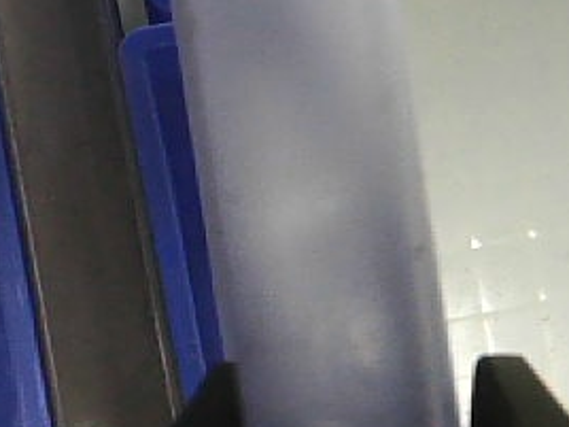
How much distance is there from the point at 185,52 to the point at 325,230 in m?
0.021

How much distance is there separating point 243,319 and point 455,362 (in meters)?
0.208

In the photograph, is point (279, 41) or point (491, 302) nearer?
point (279, 41)

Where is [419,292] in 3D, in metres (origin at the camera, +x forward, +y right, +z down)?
(0.092, 0.012, 0.007)

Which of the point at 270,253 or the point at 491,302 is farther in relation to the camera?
the point at 491,302

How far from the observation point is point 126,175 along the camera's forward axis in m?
0.332

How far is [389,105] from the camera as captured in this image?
0.092 m

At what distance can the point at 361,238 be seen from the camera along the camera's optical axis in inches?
3.60

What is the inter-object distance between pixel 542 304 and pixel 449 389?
20.3cm

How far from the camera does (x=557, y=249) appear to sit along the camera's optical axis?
0.955ft

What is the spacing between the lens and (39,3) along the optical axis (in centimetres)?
33.5

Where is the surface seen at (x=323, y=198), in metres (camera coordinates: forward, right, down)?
(0.091, 0.003, -0.001)

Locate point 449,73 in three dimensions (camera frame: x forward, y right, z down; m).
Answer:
(0.292, 0.046, -0.040)

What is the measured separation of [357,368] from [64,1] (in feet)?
0.877

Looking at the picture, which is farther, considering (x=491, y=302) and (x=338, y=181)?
(x=491, y=302)

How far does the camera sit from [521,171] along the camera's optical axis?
29.2 cm

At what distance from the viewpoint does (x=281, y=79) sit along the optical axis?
0.299 feet

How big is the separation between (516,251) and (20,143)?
155 mm

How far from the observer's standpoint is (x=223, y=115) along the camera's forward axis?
0.092m

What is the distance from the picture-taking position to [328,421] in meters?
0.093
